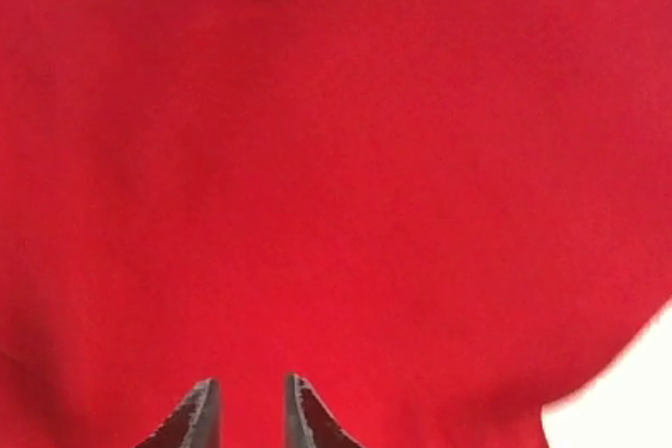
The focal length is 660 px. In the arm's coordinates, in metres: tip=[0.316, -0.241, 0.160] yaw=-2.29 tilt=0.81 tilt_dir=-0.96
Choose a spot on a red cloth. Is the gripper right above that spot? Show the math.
Red cloth: pixel (405, 155)
Where the gripper would land: (170, 320)
Offset right in the picture ≈ 0.111 m
Offset up in the picture ≈ 0.075 m
Picture right, in the arm's axes = (cos(yaw), sin(yaw)) = (cos(-2.29), sin(-2.29)) = (-0.659, -0.752)
Picture up, in the arm's axes = (-sin(yaw), cos(yaw)) = (0.752, -0.659)
Move = offset right × picture right + offset up × picture up = 0.111 × (-0.659, -0.752) + 0.075 × (0.752, -0.659) = (-0.017, -0.133) m
Target = tip + move = (0.316, -0.241) + (-0.017, -0.133) = (0.299, -0.374) m
Length of the move = √((-0.017)² + (-0.133)²) = 0.134 m
Lined up (within 0.02 m)? 0.134 ≥ 0.02, so no
